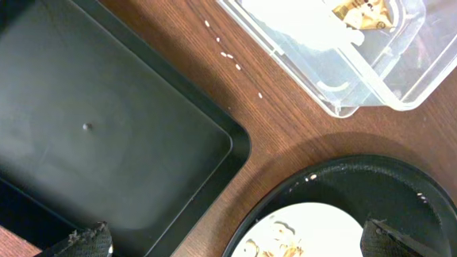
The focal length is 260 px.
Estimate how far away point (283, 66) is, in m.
0.290
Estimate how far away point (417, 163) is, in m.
0.345
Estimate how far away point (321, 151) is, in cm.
31.0
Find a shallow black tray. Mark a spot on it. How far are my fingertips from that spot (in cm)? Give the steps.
Where the fingertips would meet: at (236, 234), depth ≈ 9.5 cm
Shallow black tray: at (135, 171), depth ≈ 25.8 cm
Forward = object depth - fingertip depth = 25.8 - 9.5 = 16.3 cm
Right of the fingertips ≈ -10.3 cm
Down from the fingertips ≈ -0.5 cm
Total distance = √(forward² + right² + down²) = √(16.3² + (-10.3)² + (-0.5)²) = 19.3 cm
